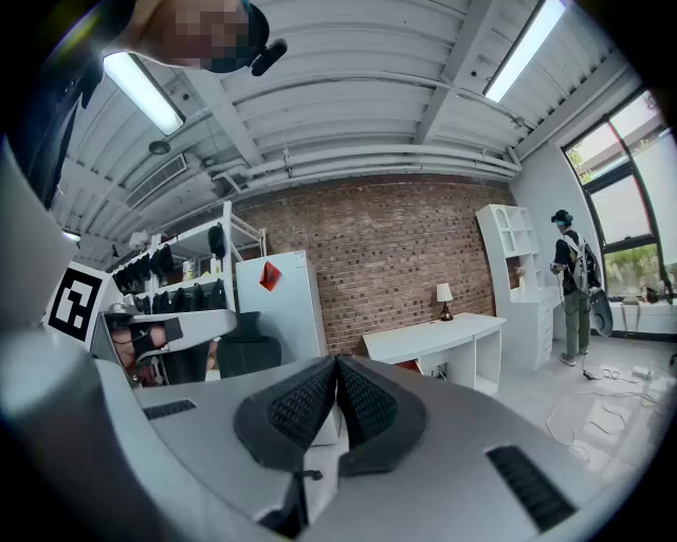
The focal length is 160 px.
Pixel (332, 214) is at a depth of 1.73 m.
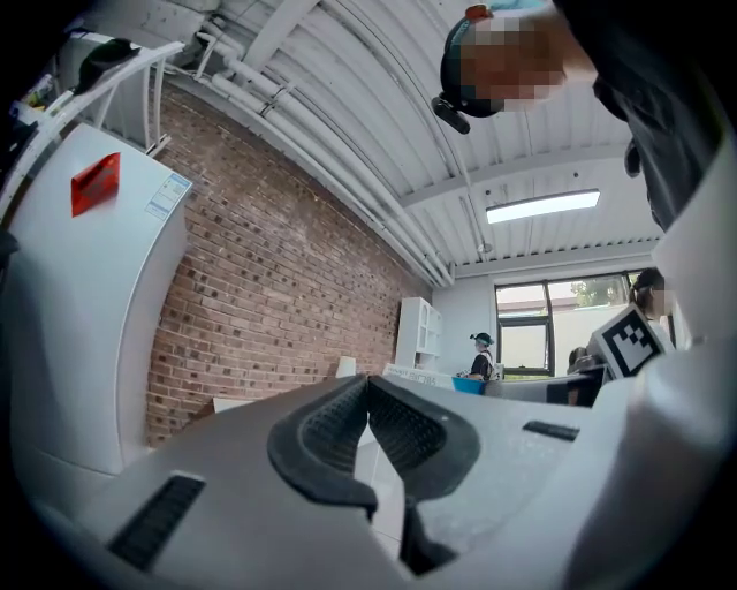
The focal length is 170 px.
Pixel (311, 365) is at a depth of 1.26 m.
